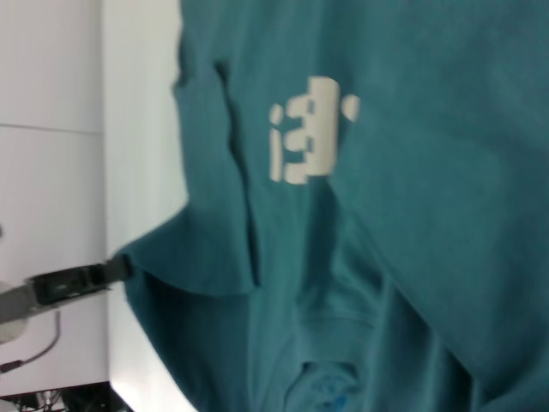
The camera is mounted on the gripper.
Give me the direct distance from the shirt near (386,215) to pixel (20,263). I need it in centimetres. 72.0 centimetres
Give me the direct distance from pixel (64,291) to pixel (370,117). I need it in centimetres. 28.5 centimetres
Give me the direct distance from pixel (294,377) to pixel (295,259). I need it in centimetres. 8.2 centimetres
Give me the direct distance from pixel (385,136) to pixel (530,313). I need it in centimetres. 9.5 centimetres
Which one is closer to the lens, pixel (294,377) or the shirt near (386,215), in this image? the shirt near (386,215)
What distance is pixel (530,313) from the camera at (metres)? 0.196 metres
